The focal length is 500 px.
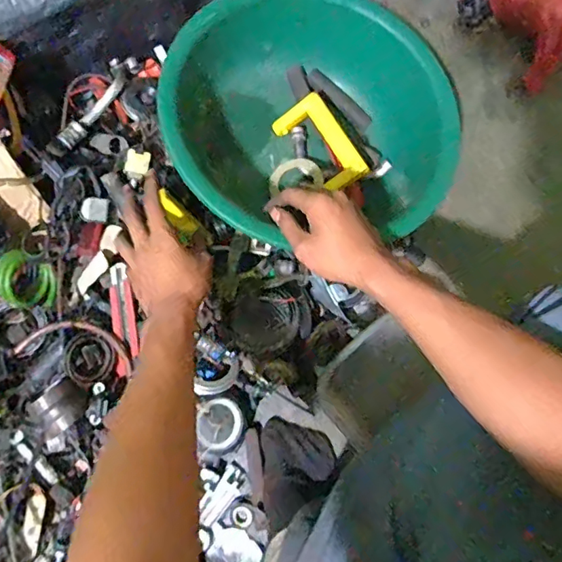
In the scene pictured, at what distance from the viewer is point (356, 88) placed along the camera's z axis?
0.69 m

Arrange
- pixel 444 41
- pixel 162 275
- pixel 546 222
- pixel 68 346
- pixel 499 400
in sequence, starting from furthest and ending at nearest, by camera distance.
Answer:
pixel 546 222 → pixel 444 41 → pixel 68 346 → pixel 162 275 → pixel 499 400

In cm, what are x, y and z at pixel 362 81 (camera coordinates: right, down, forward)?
(11.5, -28.7, 68.4)

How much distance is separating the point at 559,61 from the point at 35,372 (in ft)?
2.75

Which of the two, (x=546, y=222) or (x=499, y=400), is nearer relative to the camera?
(x=499, y=400)

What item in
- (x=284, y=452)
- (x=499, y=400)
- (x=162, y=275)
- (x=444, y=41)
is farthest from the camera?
(x=444, y=41)

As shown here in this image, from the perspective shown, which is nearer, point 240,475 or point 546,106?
point 240,475

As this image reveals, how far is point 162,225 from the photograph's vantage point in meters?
0.52

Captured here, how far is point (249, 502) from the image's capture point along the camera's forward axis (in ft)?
2.22

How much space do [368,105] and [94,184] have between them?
0.40m

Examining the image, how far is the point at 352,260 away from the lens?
477 mm

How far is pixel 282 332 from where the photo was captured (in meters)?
0.62

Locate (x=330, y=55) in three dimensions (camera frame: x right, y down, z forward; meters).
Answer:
(0.071, -0.324, 0.679)

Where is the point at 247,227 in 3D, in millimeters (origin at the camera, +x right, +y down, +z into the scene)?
(-36, -59, 527)

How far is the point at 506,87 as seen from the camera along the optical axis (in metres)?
0.75

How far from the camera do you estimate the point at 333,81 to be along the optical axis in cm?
70.1

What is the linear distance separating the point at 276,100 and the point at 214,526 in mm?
568

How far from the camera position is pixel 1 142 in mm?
553

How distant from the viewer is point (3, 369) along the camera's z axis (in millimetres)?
574

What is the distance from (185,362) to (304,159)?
33.9 centimetres

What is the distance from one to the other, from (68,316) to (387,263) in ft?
1.31

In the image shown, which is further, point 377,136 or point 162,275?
point 377,136

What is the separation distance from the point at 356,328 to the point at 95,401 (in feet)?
1.09
